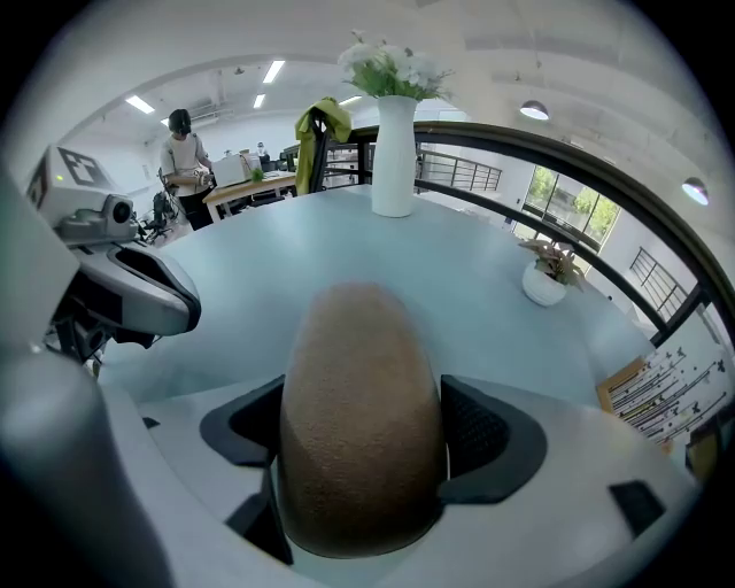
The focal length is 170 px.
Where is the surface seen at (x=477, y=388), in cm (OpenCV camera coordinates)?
(4.7, 4.2, 6.1)

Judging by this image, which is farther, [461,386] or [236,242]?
[236,242]

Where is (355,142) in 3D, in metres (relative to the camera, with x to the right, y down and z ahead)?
(-0.061, -0.782, 0.756)

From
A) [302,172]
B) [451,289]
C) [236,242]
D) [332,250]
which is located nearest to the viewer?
[451,289]

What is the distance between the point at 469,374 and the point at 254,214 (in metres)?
0.555

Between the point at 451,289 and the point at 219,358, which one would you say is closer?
the point at 219,358

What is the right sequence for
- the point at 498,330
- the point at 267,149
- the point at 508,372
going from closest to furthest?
the point at 508,372 → the point at 498,330 → the point at 267,149

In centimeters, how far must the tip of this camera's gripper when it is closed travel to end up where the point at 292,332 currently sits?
7.5

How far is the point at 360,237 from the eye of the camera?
0.929 ft

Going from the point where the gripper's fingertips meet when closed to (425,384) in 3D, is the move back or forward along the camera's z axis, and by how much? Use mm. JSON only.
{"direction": "back", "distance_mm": 37}

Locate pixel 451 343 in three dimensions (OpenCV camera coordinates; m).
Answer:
(0.075, 0.047, 0.141)

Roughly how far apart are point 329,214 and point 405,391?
15.13 inches

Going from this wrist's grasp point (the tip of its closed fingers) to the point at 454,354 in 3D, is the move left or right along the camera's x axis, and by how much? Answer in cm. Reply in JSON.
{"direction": "right", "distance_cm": 8.1}

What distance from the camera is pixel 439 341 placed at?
0.143 metres

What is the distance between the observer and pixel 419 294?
7.31 inches

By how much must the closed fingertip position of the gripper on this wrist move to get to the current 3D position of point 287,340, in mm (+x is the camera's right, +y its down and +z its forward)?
(-62, -9, 35)

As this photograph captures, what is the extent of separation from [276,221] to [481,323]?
41.9 centimetres

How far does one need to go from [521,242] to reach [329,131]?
904 mm

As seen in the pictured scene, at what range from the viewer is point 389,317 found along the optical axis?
9.6cm

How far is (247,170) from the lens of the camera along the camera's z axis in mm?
1141

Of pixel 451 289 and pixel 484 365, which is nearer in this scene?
pixel 484 365

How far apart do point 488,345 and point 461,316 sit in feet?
0.128

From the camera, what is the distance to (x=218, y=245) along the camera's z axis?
0.278 m

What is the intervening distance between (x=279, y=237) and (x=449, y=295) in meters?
0.289

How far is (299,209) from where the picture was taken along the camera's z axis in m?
0.404

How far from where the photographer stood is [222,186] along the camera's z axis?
3.726 ft

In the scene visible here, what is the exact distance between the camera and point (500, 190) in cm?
399.3
